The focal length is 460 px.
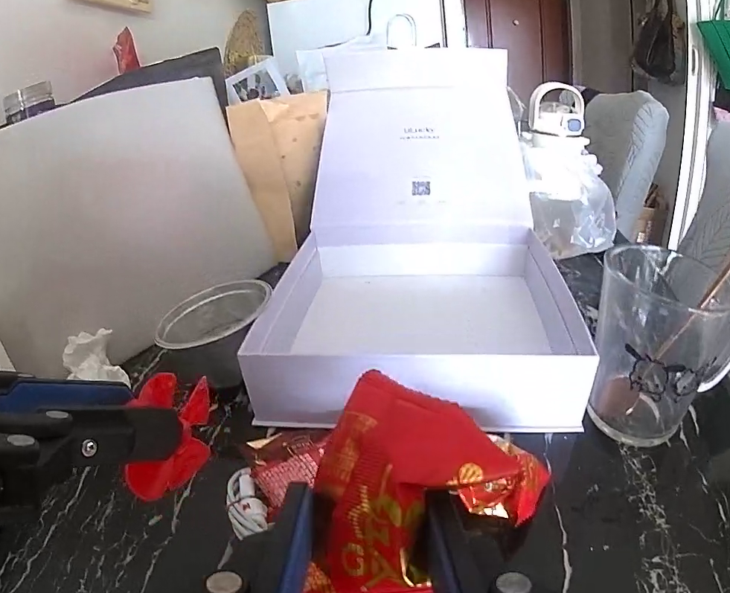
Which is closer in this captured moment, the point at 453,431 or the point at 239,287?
the point at 453,431

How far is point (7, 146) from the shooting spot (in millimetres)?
271

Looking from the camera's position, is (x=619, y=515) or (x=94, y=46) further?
(x=94, y=46)

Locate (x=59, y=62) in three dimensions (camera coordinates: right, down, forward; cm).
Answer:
(-44.9, -37.9, 51.3)

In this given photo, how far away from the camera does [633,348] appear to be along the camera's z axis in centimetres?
21.9

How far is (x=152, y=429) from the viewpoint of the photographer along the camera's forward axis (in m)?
0.131

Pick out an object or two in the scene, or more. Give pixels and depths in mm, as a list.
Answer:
- open white box (420,338): 370 mm

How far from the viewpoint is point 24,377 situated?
0.450ft

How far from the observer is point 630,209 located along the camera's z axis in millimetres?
665

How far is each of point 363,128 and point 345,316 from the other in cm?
24.4

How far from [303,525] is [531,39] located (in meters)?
4.342

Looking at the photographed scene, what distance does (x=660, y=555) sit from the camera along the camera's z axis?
17.7 centimetres

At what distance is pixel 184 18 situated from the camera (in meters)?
0.814

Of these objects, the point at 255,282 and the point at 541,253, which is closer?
the point at 255,282

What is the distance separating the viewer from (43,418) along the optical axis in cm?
9.6

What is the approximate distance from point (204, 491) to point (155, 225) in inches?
10.58

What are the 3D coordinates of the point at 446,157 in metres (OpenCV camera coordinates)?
(0.087, -0.154, 0.479)

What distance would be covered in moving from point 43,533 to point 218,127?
0.430 meters
